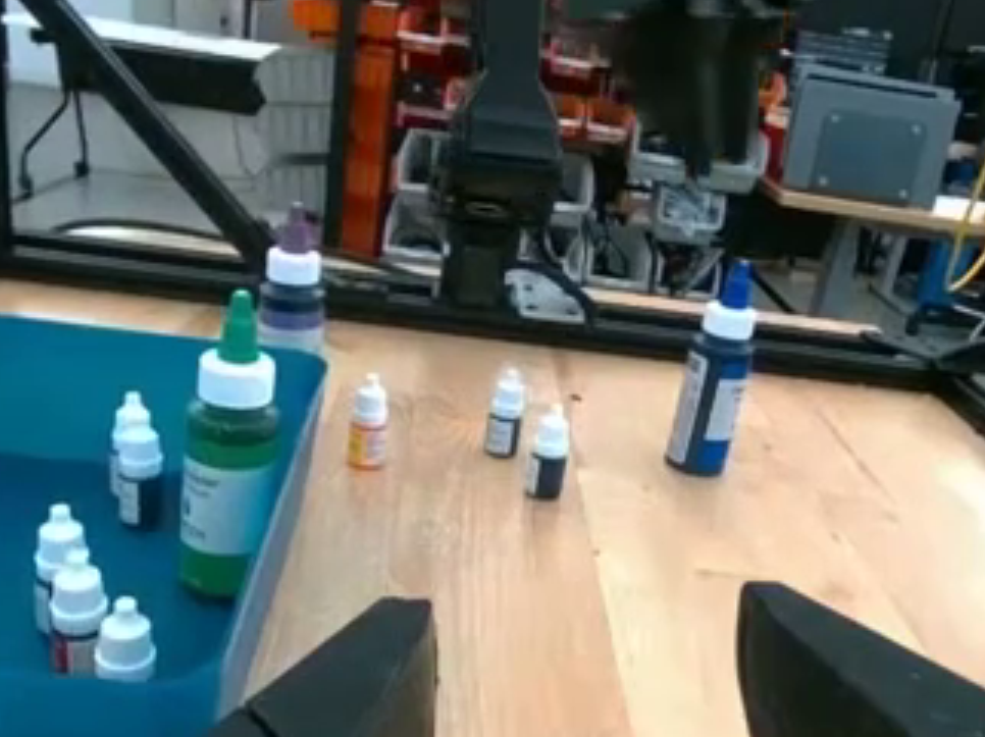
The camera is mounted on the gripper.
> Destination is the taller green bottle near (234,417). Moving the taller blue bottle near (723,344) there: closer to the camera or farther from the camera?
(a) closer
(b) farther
a
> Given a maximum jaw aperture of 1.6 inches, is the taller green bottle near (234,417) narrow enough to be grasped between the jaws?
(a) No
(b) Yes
b
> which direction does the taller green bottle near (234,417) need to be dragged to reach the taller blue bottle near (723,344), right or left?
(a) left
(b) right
b
